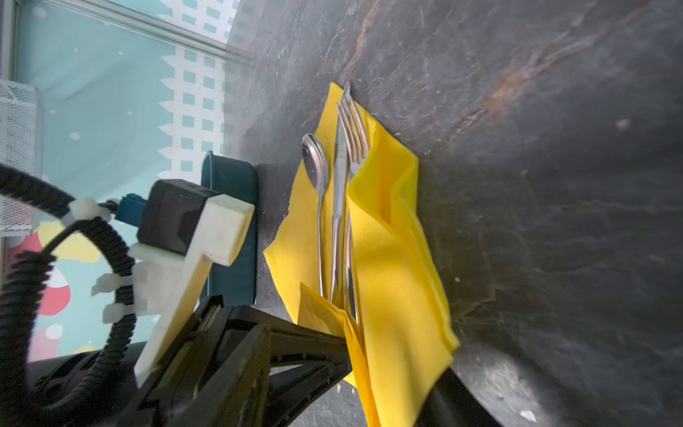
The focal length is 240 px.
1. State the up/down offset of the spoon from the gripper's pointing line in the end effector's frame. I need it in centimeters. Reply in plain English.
To line the gripper up with the spoon in its own frame, it must move 2.6 cm up.
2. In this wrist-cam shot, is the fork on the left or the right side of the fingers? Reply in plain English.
Measured against the claw, the fork lies right.
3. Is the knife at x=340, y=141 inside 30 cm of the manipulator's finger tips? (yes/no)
yes
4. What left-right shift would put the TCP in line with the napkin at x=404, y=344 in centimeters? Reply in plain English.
To line the gripper up with the napkin, it needs to move 2.4 cm to the right.
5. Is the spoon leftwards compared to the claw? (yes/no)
yes
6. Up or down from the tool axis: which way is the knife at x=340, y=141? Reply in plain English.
In gripper coordinates, pointing straight at the knife at x=340, y=141 requires the gripper to move up.
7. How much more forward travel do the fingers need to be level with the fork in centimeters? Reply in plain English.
The forward distance from the fingertips along the tool axis to the fork is 11.3 cm.
